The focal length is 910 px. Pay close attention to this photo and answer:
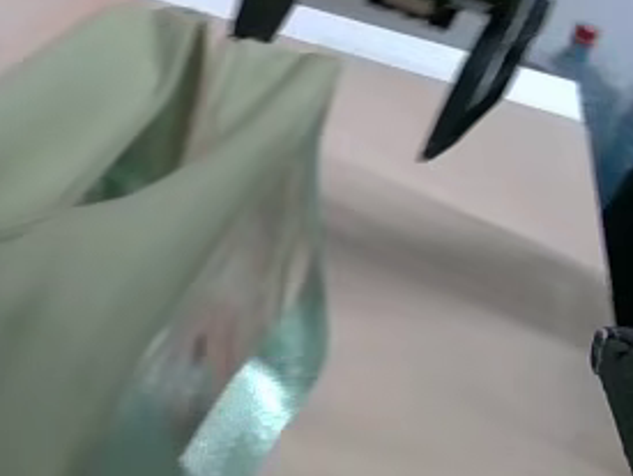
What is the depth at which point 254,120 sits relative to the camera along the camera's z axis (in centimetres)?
25.4

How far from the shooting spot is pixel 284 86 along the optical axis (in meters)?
0.274

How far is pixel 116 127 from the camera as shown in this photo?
0.817 ft

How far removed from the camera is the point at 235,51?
282mm

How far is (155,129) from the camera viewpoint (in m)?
0.257
